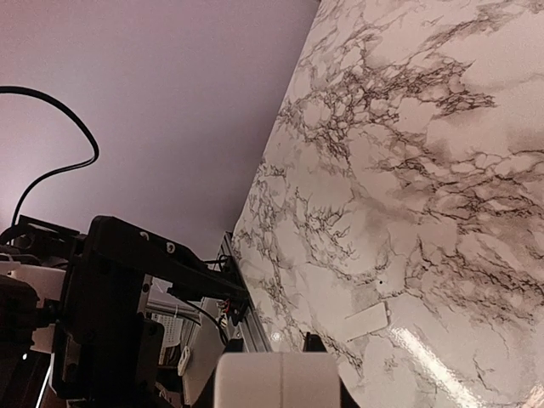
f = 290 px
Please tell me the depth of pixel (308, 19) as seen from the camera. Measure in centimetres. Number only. 69.1
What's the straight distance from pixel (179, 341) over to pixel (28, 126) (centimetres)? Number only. 93.3
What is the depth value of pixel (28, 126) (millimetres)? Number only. 578
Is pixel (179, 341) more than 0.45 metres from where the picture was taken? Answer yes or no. yes
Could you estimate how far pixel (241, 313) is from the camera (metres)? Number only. 0.543
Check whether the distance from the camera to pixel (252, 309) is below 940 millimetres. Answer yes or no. yes
